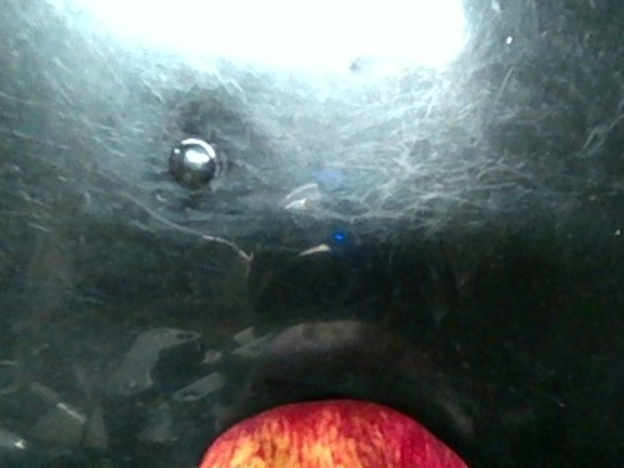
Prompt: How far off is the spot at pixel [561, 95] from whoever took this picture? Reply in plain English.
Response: In this image, the depth of the spot at pixel [561, 95] is roughly 5.5 in.

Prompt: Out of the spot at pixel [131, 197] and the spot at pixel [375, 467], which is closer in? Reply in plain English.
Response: From the camera's viewpoint, the closer of the spot at pixel [131, 197] and the spot at pixel [375, 467] is the spot at pixel [375, 467].

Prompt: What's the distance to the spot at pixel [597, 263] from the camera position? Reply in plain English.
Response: The range from the camera to the spot at pixel [597, 263] is 5.6 in.

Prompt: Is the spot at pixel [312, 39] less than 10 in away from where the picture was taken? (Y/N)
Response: Y.

